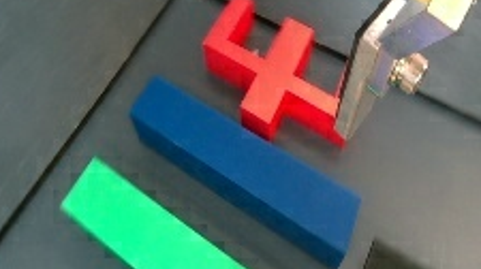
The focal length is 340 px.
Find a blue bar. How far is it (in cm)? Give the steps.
Pixel: (302, 203)
Edge pixels: (138, 98), (349, 235)
Apparent size = sqrt((349 - 138)^2 + (235 - 98)^2) = 252 px
Actual size: about 19.6 cm
Distance from the camera = focal length * actual size / apparent size = 340 * 19.6 / 252 = 26.4 cm
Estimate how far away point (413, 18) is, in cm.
10.2
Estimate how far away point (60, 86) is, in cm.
31.2
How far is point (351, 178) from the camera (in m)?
0.303
